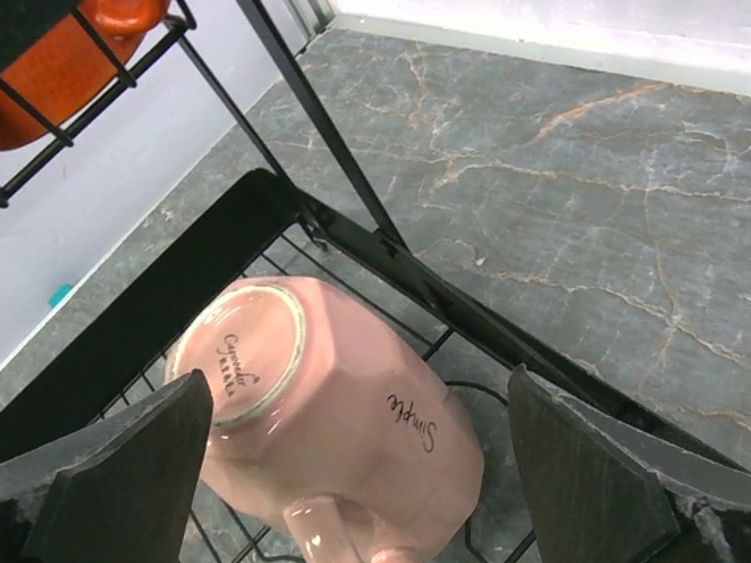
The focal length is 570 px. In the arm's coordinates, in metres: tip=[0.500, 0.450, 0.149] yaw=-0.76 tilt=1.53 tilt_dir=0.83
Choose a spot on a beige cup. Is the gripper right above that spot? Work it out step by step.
Beige cup: at (344, 455)
Going straight down, the gripper lands at: (374, 402)
Error right in the picture ≈ -0.012 m
Error up in the picture ≈ -0.011 m
Picture right, in the arm's axes = (cos(yaw), sin(yaw)) = (cos(-0.76), sin(-0.76)) = (0.725, -0.689)
Picture up, in the arm's axes = (-sin(yaw), cos(yaw)) = (0.689, 0.725)
Move = error right × picture right + error up × picture up = -0.012 × (0.725, -0.689) + (-0.011) × (0.689, 0.725) = (-0.016, 0.000) m
New position = tip + move = (0.500, 0.450) + (-0.016, 0.000) = (0.484, 0.450) m
Distance to move = √((-0.016)² + 0.000²) = 0.016 m
Lined up (within 0.02 m)? 0.016 < 0.02, so yes
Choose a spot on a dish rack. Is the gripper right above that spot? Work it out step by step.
Dish rack: at (266, 231)
Going straight down, the gripper lands at: (374, 402)
Error right in the picture ≈ -0.107 m
Error up in the picture ≈ 0.187 m
Picture right, in the arm's axes = (cos(yaw), sin(yaw)) = (cos(-0.76), sin(-0.76)) = (0.725, -0.689)
Picture up, in the arm's axes = (-sin(yaw), cos(yaw)) = (0.689, 0.725)
Move = error right × picture right + error up × picture up = -0.107 × (0.725, -0.689) + 0.187 × (0.689, 0.725) = (0.051, 0.209) m
New position = tip + move = (0.500, 0.450) + (0.051, 0.209) = (0.551, 0.659) m
Distance to move = √(0.051² + 0.209²) = 0.215 m
Lined up (within 0.02 m)? 0.215 ≥ 0.02, so no
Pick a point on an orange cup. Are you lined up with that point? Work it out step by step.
Orange cup: at (60, 73)
Going straight down, the gripper lands at: (374, 402)
Error right in the picture ≈ -0.049 m
Error up in the picture ≈ 0.061 m
Picture right, in the arm's axes = (cos(yaw), sin(yaw)) = (cos(-0.76), sin(-0.76)) = (0.725, -0.689)
Picture up, in the arm's axes = (-sin(yaw), cos(yaw)) = (0.689, 0.725)
Move = error right × picture right + error up × picture up = -0.049 × (0.725, -0.689) + 0.061 × (0.689, 0.725) = (0.007, 0.078) m
New position = tip + move = (0.500, 0.450) + (0.007, 0.078) = (0.507, 0.528) m
Distance to move = √(0.007² + 0.078²) = 0.078 m
Lined up (within 0.02 m)? 0.078 ≥ 0.02, so no
